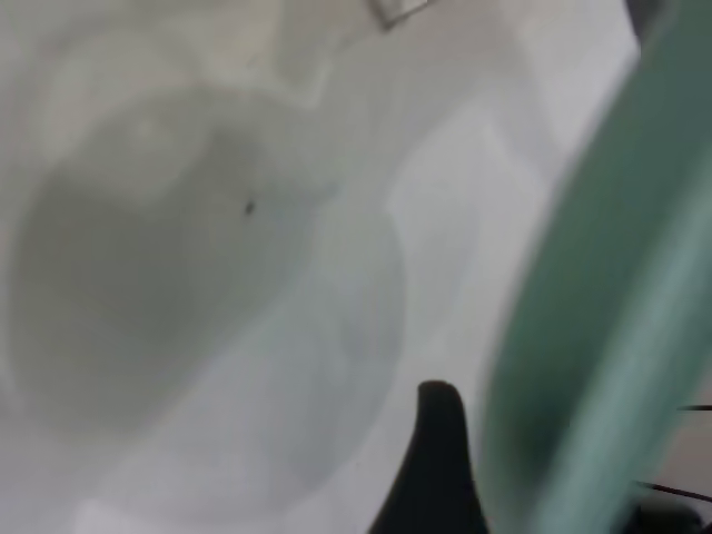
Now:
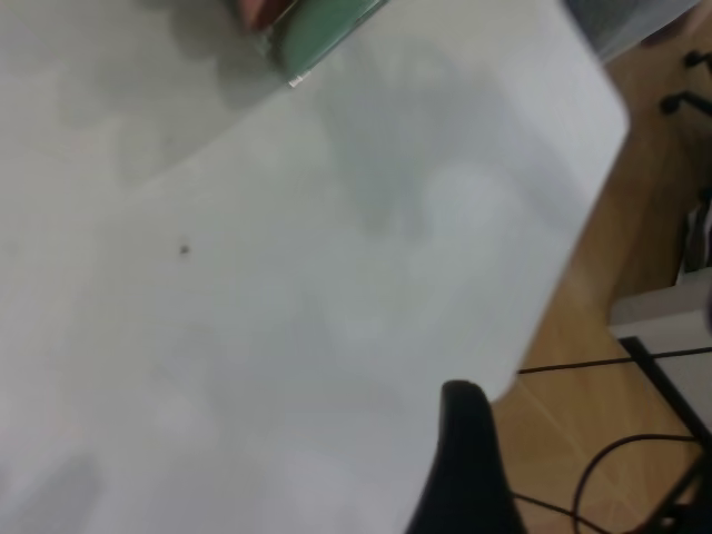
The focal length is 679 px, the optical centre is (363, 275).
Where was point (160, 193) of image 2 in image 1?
[230, 126]
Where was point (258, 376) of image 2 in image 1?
[309, 379]
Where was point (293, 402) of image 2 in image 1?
[342, 415]
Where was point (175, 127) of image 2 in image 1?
[256, 46]
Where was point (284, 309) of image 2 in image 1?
[345, 299]
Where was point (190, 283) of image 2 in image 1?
[250, 249]
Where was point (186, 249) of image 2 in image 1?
[250, 205]
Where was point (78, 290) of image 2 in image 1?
[117, 237]
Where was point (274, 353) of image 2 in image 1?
[329, 352]
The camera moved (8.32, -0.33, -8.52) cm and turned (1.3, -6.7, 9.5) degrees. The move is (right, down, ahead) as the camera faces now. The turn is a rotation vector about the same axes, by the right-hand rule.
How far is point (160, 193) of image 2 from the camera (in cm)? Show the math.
In image 1: (230, 126)
Lens distortion: small
Corrected for the turn = (230, 126) rotated by (-1.3, 6.7, -9.5) degrees = (290, 161)
Shift in x = 290 - 160 = 130 px
Pixels from centre = 290 - 363 = -73 px
Depth = (focal length * move right - pixels from centre * move ahead) / shift = (679 * 8.32 - (-73) * (-8.52)) / 130 = (5649.28 - 621.96) / 130 = 5027.32 / 130 = 38.7 cm
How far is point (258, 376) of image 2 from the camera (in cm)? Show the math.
In image 1: (309, 379)
Lens distortion: small
Corrected for the turn = (309, 379) rotated by (-1.3, 6.7, -9.5) degrees = (407, 396)
Shift in x = 407 - 258 = 149 px
Pixels from centre = 407 - 363 = 44 px
Depth = (focal length * move right - pixels from centre * move ahead) / shift = (679 * 8.32 - 44 * (-8.52)) / 149 = (5649.28 - (-374.88)) / 149 = 6024.16 / 149 = 40.4 cm
